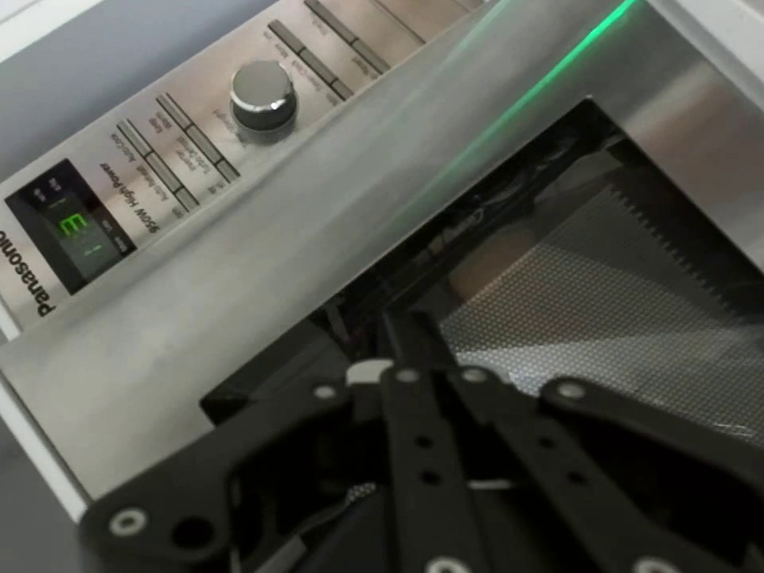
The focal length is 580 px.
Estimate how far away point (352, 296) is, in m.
0.207
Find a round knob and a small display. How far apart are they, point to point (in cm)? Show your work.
Round knob: pixel (263, 94), depth ≈ 24.4 cm
Small display: pixel (82, 241), depth ≈ 24.3 cm
Offset in the image plane ≈ 9.7 cm
Depth offset = 24.4 - 24.3 = 0.1 cm
Distance = √(offset in the image plane² + depth offset²) = √(9.7² + 0.1²) = 9.7 cm
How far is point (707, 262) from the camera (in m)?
0.222
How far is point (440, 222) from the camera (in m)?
0.219
